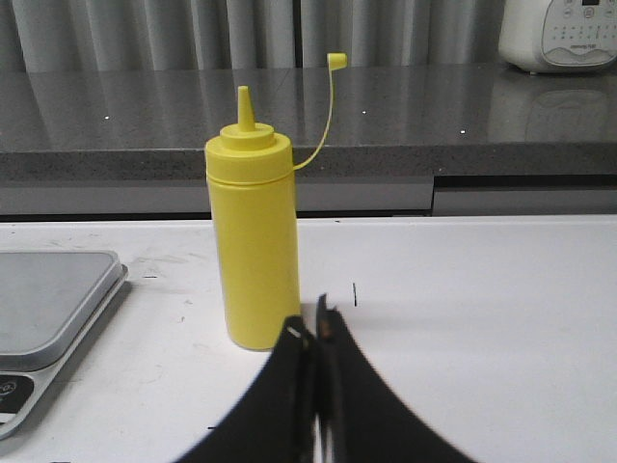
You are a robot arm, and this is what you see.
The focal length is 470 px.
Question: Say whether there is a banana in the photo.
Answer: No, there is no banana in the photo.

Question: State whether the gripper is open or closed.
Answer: Closed

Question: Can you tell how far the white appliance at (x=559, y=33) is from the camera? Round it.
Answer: About 0.85 metres

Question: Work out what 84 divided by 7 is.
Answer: 12

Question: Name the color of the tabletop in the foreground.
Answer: White

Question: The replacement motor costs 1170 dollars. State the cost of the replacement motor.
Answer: 1170 dollars

